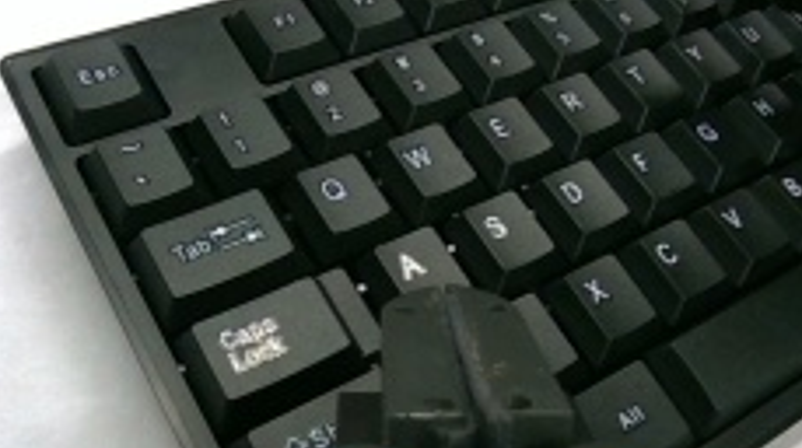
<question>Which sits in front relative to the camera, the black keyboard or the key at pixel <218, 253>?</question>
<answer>The key</answer>
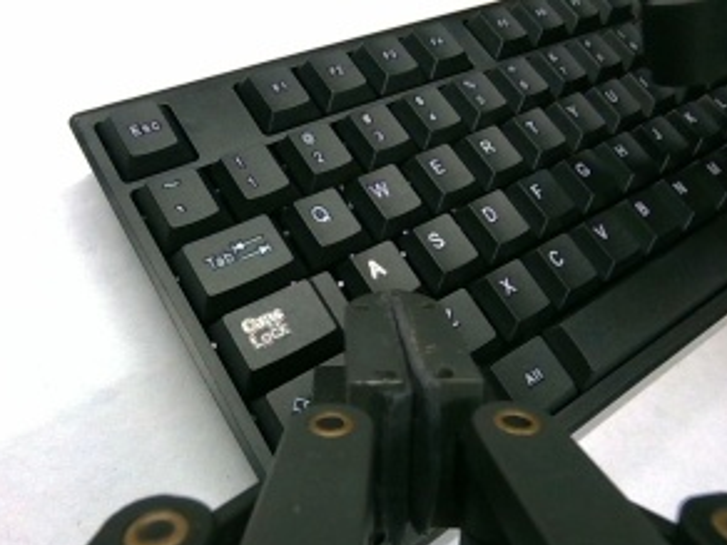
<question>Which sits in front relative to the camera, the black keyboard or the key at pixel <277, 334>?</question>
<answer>The key</answer>
